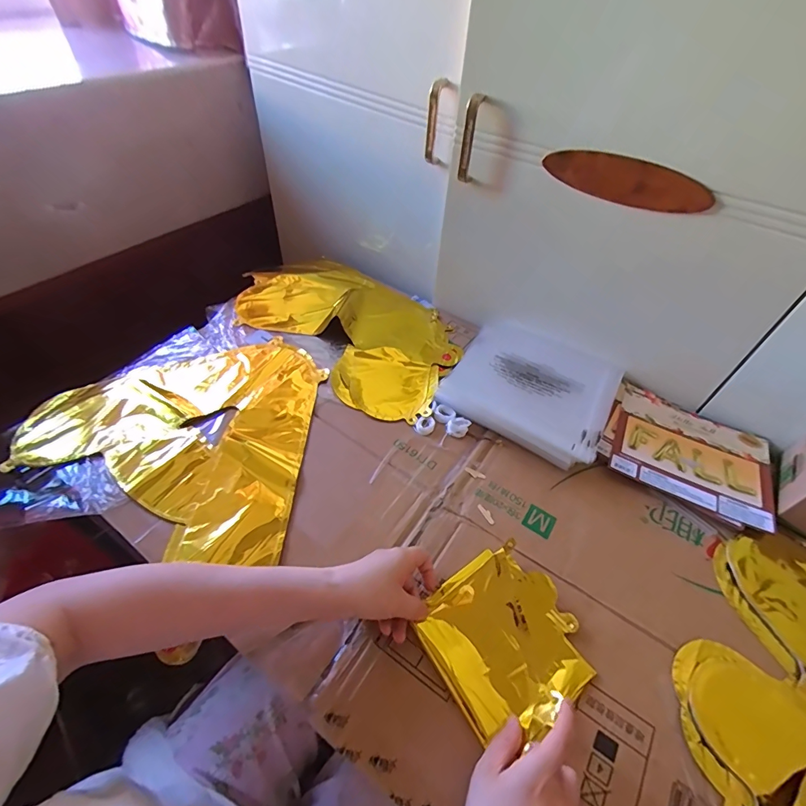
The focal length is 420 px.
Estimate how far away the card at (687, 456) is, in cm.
56.6
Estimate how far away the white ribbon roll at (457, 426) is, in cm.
57.5
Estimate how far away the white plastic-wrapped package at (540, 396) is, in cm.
61.6
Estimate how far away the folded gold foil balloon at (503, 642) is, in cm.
41.1
